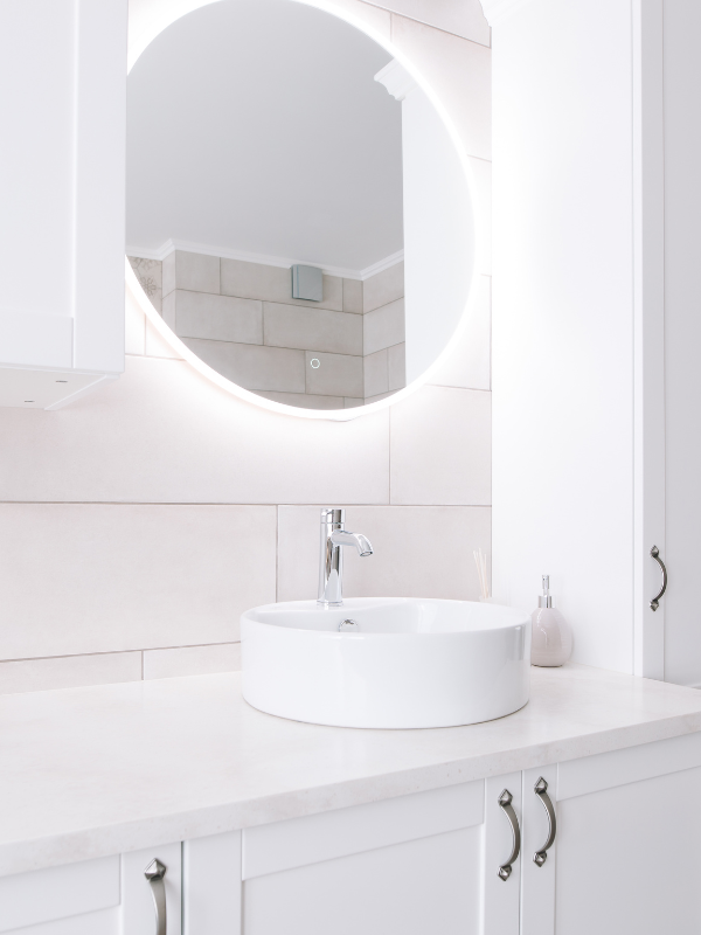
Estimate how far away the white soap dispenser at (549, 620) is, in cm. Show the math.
Edges: (546, 574), (543, 666)
Real size ≈ 16.3 cm
Apparent size = √((546 − 543)² + (666 − 574)²) = 92 px
Focal length ≈ 830 px
Depth = focal length × real size ÷ apparent size = 830 × 16.3 ÷ 92 = 147.1 cm
